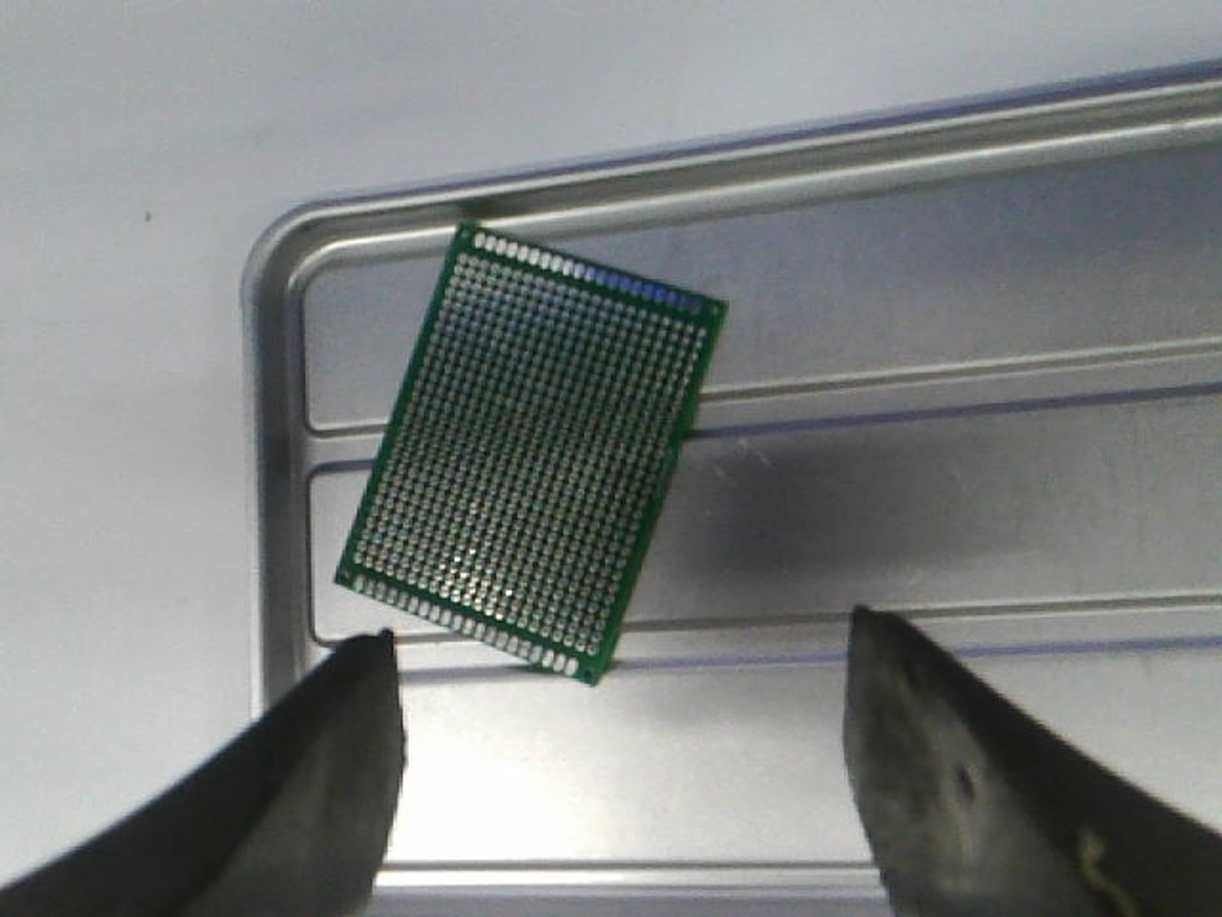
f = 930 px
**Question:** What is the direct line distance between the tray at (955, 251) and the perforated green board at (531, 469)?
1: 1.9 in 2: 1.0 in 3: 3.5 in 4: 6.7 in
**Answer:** 3

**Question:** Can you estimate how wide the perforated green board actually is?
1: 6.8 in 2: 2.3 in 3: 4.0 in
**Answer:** 2

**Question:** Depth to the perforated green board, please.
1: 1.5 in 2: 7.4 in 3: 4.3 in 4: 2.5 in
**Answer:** 2

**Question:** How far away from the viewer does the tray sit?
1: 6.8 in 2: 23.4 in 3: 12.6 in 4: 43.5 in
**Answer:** 1

